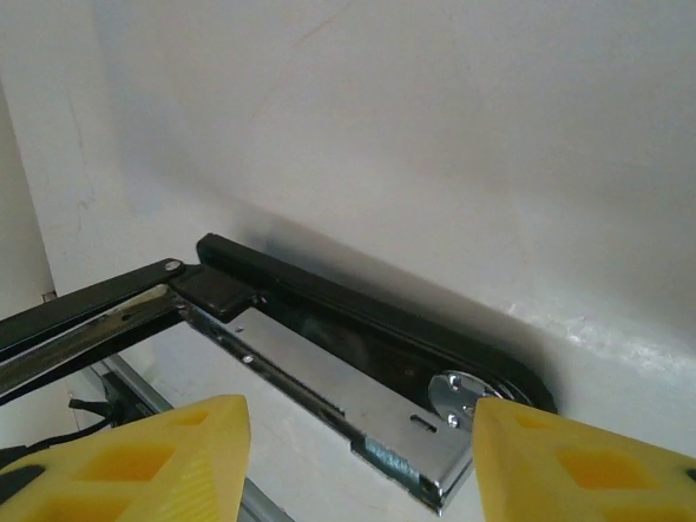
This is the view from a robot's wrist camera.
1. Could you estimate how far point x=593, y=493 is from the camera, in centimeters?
It's about 5.9 centimeters away.
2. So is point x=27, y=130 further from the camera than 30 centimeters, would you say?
yep
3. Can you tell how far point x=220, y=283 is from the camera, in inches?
About 7.3 inches.
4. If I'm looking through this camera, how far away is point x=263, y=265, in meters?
Depth: 0.179 meters.
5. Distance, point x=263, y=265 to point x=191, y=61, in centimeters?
About 10.4 centimeters apart.
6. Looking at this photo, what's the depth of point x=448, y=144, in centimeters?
Its depth is about 12.9 centimeters.
